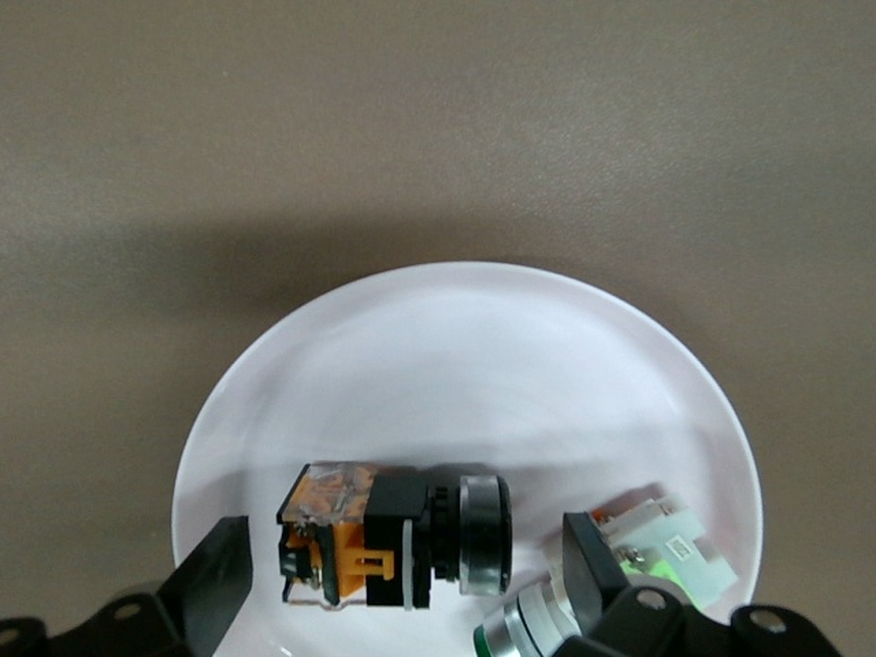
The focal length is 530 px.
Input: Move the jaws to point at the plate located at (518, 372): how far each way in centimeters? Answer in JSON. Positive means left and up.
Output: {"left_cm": -3.5, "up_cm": 4.6}
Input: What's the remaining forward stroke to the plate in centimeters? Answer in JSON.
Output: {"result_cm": 0.9}
